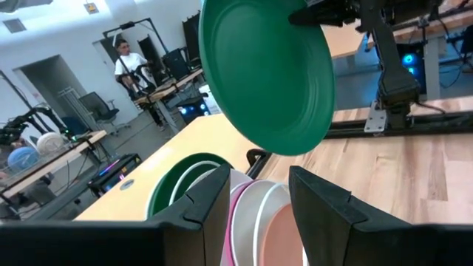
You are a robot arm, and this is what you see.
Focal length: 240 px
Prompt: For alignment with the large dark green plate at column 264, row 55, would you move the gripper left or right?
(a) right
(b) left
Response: a

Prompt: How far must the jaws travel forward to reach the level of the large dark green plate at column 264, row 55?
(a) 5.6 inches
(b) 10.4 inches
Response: b

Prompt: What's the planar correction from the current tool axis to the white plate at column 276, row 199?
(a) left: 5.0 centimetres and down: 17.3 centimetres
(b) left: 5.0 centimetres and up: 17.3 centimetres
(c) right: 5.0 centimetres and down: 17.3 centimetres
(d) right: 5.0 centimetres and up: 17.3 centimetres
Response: c

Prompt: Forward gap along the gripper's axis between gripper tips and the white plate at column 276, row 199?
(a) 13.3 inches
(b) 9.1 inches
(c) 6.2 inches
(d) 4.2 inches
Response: b

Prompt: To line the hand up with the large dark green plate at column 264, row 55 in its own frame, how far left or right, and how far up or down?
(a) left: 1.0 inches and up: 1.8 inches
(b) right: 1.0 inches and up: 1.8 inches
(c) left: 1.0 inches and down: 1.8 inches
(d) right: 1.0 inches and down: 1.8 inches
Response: b

